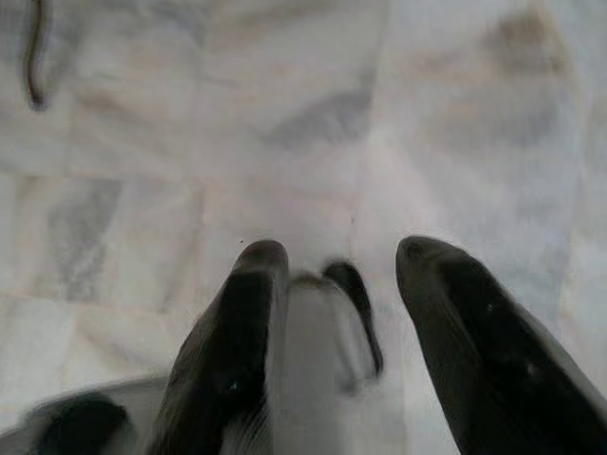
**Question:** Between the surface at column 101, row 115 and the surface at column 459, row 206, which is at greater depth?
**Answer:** The surface at column 101, row 115 is the more distant one.

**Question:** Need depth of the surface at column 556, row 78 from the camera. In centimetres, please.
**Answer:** It's roughly 57.8 centimeters from the lens.

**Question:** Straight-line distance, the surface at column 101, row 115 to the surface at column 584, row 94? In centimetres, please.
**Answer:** Roughly 89.0 centimeters in a straight line.

